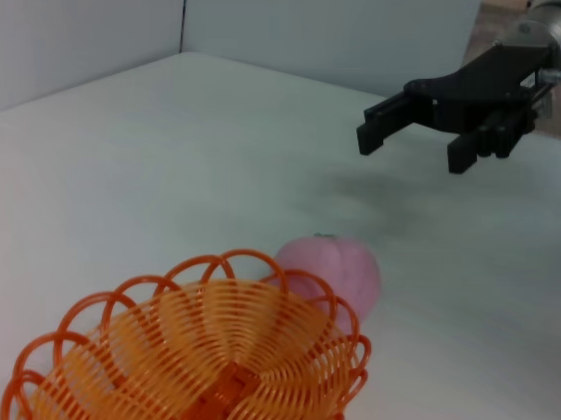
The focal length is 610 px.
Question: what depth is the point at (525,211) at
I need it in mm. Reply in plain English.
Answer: 582 mm, roughly.

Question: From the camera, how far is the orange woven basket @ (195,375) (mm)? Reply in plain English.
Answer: I'd estimate 295 mm.

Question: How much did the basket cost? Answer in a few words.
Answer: Can't tell from the photo.

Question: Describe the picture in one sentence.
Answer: An orange woven basket with a looped rim sits on a pale surface in front of a pink, peach-like fruit, with a black robotic gripper at the upper right.

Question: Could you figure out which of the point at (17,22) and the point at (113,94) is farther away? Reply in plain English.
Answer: The farther one is the point at (113,94).

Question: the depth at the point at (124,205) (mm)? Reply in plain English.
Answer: Close to 469 mm.

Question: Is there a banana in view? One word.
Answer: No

